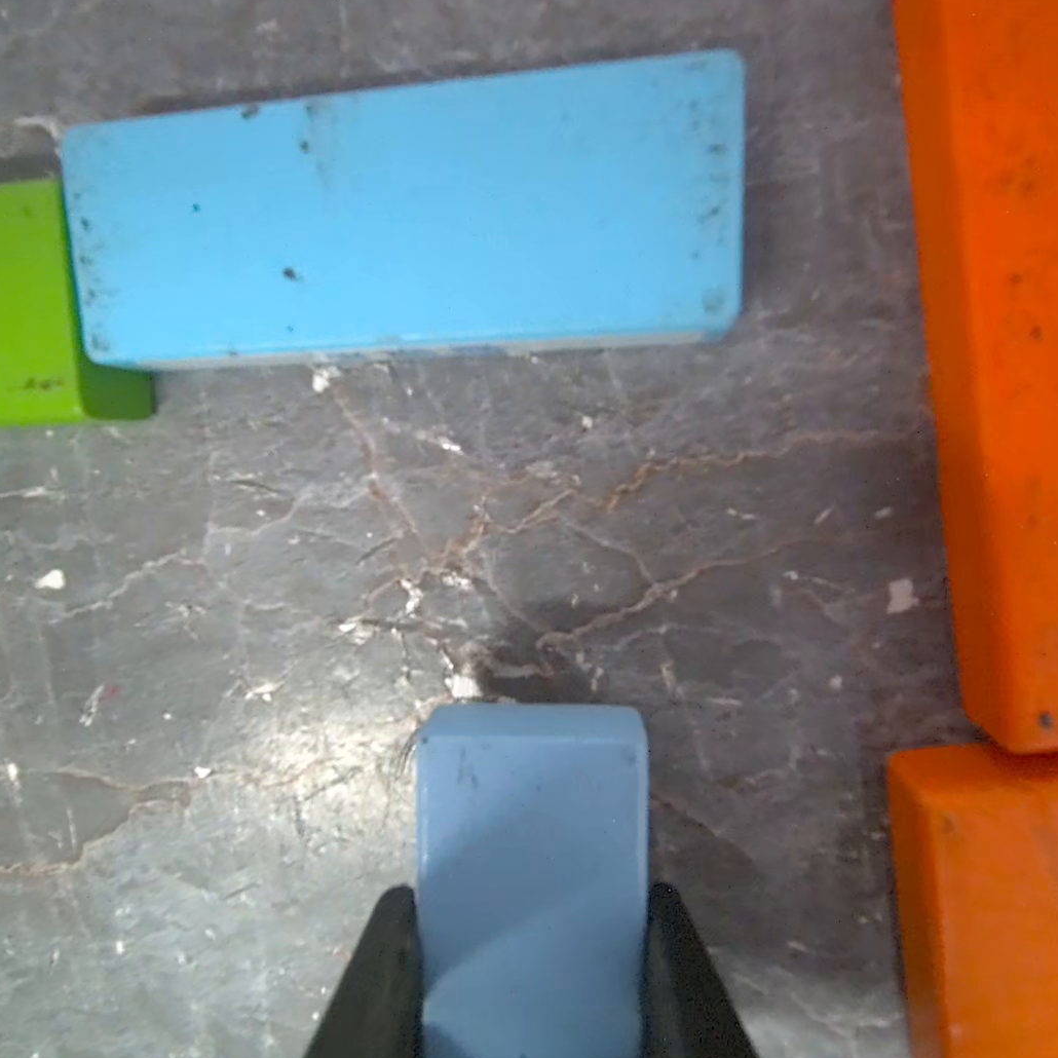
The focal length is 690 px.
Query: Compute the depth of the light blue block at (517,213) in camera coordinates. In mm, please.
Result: 84 millimeters
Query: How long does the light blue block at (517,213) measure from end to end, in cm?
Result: 8.7 centimeters
